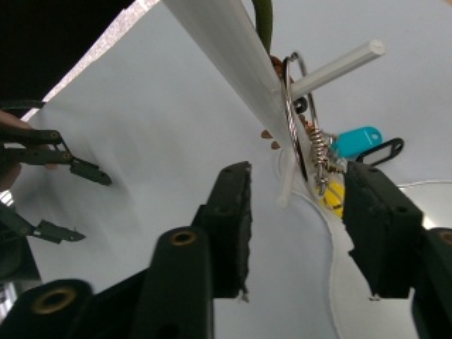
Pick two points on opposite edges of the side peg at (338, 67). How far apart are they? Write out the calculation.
Physical span ~ 4.4 cm
Opposite edges: (292, 91), (383, 44)
Span in the image = sqrt((383 - 292)**2 + (91 - 44)**2) = 102 px
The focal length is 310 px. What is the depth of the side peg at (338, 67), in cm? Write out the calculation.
Distance = focal length * physical span / span in the image = 310 * 4.4 / 102 = 13.4 cm
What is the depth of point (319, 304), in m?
0.25
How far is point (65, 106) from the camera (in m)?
0.40
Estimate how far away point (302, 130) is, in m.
0.20
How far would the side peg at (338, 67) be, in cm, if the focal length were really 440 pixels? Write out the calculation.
Distance = focal length * physical span / span in the image = 440 * 4.4 / 102 = 19.0 cm
